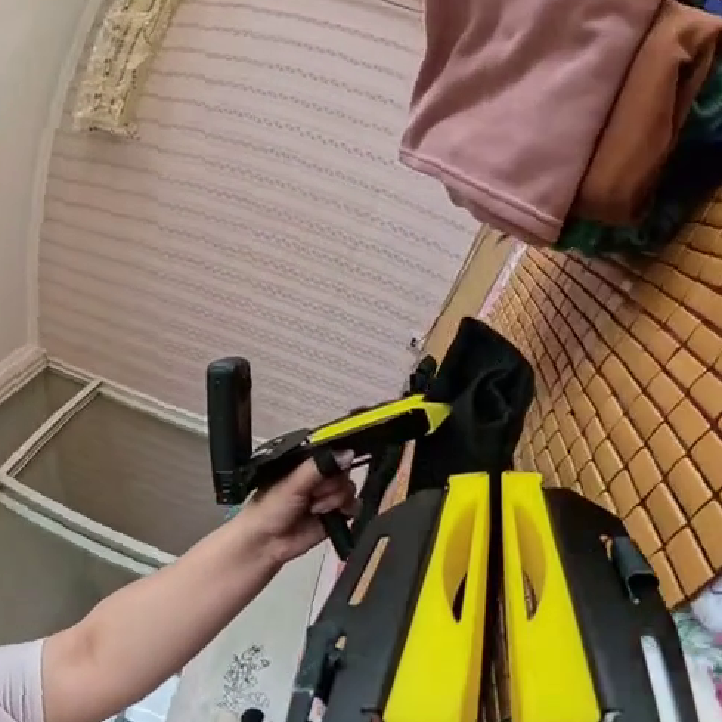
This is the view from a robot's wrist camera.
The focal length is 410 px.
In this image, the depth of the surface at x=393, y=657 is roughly 2 in.
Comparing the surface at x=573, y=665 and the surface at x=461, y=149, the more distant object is the surface at x=461, y=149.
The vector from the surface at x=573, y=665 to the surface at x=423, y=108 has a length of 18 in.
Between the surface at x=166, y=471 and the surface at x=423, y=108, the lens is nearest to the surface at x=423, y=108.
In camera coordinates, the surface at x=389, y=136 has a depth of 64 in.
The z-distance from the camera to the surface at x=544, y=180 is 11 in.
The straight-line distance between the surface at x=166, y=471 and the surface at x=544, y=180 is 110 in.
